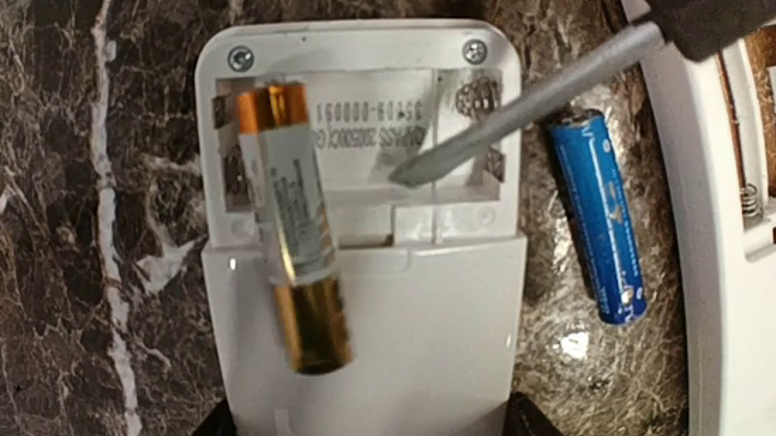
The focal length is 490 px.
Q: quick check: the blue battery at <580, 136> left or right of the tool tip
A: It's right for the blue battery at <580, 136>.
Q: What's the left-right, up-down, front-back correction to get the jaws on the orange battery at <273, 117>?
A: The fingertips need to go 0.015 meters left, 0.067 meters up and 0.001 meters back.
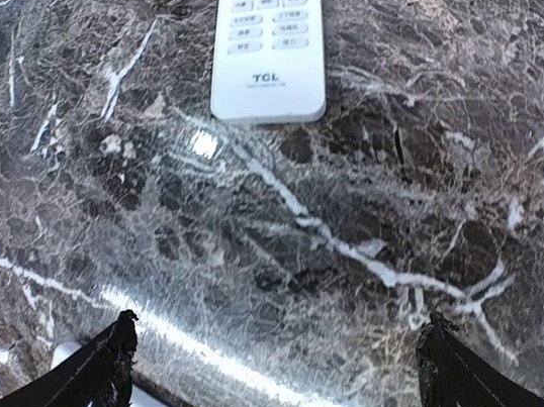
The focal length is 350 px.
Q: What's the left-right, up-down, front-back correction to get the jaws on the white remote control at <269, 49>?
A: The fingertips need to go 0.003 meters left, 0.071 meters up and 0.108 meters forward.
